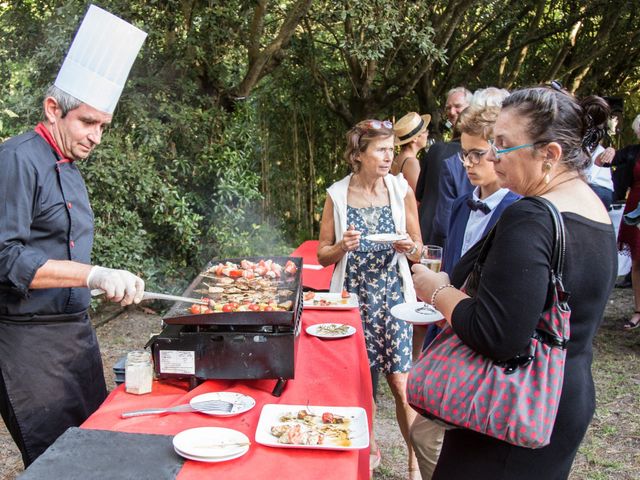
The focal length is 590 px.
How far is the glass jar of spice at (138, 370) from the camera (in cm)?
219.7
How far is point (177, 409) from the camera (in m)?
2.000
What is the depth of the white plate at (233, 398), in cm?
208.0
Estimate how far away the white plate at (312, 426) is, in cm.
191.7
